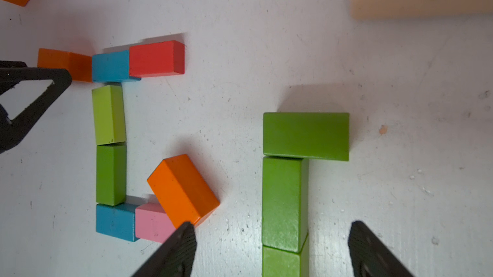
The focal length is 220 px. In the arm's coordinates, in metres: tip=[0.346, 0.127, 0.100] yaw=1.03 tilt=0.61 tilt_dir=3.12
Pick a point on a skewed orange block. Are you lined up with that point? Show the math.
Skewed orange block: at (50, 59)
Spot straight below the gripper: (306, 189)
Offset right in the picture ≈ -0.294 m
Offset up in the picture ≈ 0.111 m
Picture right, in the arm's axes = (cos(yaw), sin(yaw)) = (cos(1.03), sin(1.03)) = (0.515, 0.857)
Picture up, in the arm's axes = (-sin(yaw), cos(yaw)) = (-0.857, 0.515)
Move = offset right × picture right + offset up × picture up = -0.294 × (0.515, 0.857) + 0.111 × (-0.857, 0.515) = (-0.247, -0.195) m
Target = tip + move = (0.346, 0.127) + (-0.247, -0.195) = (0.099, -0.068) m
Length of the move = √((-0.247)² + (-0.195)²) = 0.315 m
Lined up (within 0.02 m)? 0.315 ≥ 0.02, so no
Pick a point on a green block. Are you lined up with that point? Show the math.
Green block: at (299, 134)
Spot straight below the gripper: (306, 189)
Offset right in the picture ≈ -0.004 m
Offset up in the picture ≈ 0.037 m
Picture right, in the arm's axes = (cos(yaw), sin(yaw)) = (cos(1.03), sin(1.03)) = (0.515, 0.857)
Picture up, in the arm's axes = (-sin(yaw), cos(yaw)) = (-0.857, 0.515)
Move = offset right × picture right + offset up × picture up = -0.004 × (0.515, 0.857) + 0.037 × (-0.857, 0.515) = (-0.034, 0.016) m
Target = tip + move = (0.346, 0.127) + (-0.034, 0.016) = (0.312, 0.143) m
Length of the move = √((-0.034)² + 0.016²) = 0.038 m
Lined up (within 0.02 m)? 0.038 ≥ 0.02, so no
